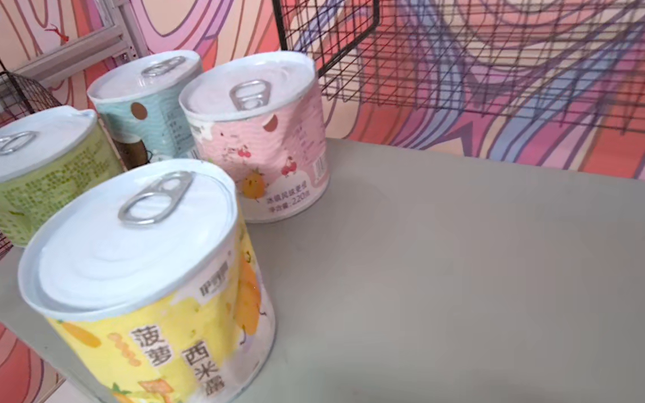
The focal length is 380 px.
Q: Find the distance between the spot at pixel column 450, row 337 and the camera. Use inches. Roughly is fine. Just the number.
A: 6
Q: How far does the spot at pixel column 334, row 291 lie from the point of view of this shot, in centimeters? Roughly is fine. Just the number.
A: 17
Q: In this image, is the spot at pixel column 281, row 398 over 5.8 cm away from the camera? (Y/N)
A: Y
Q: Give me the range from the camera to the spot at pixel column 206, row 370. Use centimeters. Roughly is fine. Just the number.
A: 12
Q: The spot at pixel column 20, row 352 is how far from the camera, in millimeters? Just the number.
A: 553
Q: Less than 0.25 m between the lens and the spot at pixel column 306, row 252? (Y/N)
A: Y
